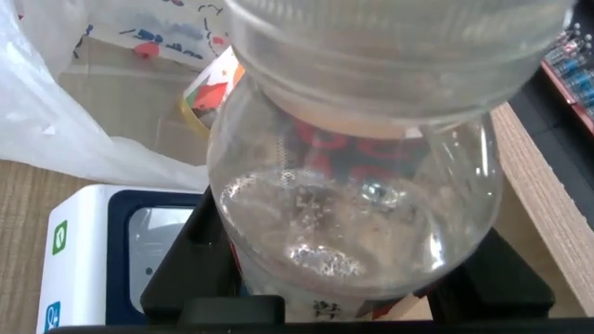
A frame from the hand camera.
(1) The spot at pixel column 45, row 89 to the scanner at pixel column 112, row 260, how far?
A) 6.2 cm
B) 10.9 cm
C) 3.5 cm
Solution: B
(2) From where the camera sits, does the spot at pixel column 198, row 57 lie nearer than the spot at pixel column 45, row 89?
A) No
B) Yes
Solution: A
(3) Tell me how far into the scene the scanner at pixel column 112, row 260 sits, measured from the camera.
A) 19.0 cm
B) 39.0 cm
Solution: A
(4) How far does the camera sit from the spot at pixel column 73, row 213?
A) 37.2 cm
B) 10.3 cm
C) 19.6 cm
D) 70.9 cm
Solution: C
